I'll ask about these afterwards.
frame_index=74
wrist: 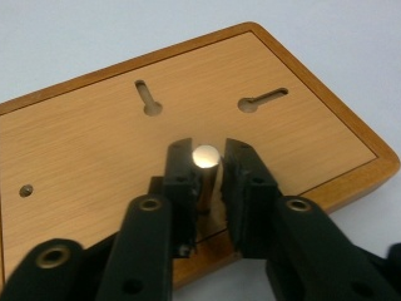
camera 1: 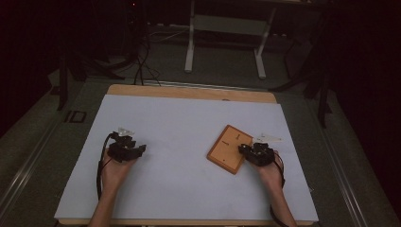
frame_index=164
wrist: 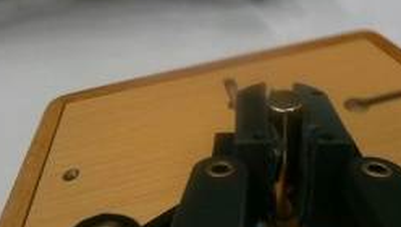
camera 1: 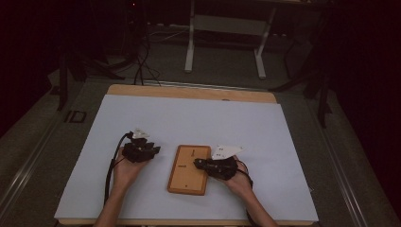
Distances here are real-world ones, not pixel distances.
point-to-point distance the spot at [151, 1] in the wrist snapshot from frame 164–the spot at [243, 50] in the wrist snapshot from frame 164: 93 millimetres
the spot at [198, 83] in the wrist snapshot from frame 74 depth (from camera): 152 millimetres
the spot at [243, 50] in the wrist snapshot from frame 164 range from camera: 215 millimetres
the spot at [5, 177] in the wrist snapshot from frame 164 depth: 182 millimetres
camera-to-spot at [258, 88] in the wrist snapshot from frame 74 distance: 149 millimetres
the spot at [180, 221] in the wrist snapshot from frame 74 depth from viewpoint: 75 millimetres
